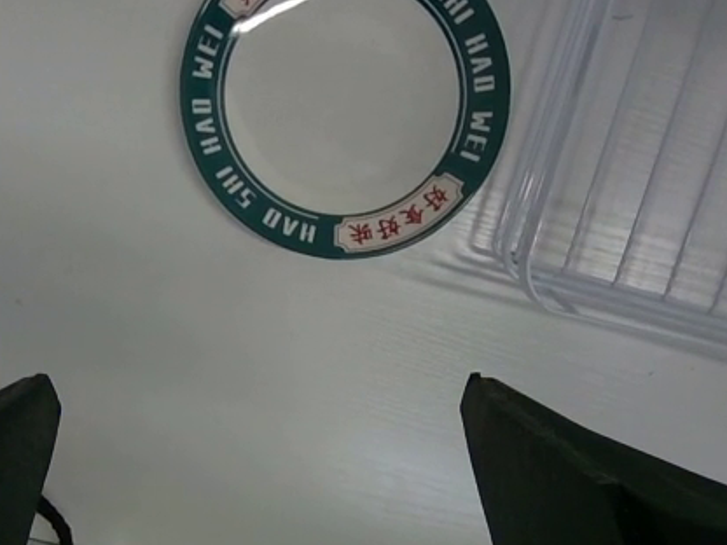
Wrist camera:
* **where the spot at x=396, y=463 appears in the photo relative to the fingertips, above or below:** below
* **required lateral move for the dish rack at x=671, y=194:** right
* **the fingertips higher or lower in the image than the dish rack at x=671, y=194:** lower
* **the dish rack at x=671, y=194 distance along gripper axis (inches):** 8.8
